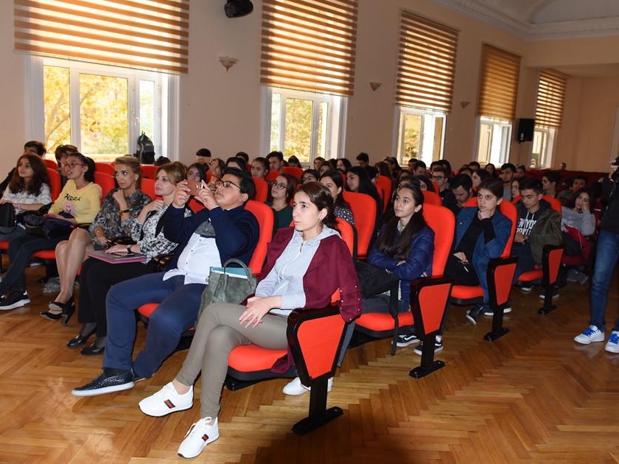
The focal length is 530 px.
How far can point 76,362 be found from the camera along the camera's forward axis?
3147 mm

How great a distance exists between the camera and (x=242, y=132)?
779 centimetres

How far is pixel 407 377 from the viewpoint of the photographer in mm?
3119

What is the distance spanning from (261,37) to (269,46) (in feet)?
0.55

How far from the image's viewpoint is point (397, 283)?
2929 millimetres

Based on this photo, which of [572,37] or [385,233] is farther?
[572,37]

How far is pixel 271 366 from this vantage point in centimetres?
230

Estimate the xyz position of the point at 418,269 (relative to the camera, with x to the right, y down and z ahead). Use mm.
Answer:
(615, 211, 2984)

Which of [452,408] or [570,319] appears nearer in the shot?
[452,408]

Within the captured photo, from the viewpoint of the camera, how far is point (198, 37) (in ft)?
23.1

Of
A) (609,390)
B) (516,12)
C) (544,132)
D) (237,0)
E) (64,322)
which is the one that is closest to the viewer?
(609,390)

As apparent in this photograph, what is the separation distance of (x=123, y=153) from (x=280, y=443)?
5.43 m

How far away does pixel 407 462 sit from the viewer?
7.56ft

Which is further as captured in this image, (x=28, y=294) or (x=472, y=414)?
(x=28, y=294)

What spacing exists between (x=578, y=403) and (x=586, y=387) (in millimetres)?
243

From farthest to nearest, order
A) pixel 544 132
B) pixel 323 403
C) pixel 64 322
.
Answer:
pixel 544 132 → pixel 64 322 → pixel 323 403

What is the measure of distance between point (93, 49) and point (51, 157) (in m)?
1.35

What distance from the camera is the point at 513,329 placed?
400 cm

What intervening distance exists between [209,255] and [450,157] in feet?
31.6

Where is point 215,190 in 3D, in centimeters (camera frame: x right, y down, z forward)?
(-51, -23, 290)

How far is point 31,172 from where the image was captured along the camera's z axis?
4524mm

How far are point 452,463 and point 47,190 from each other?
12.8 ft

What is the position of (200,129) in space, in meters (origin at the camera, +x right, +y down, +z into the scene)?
(-1.49, -1.41, 7.35)
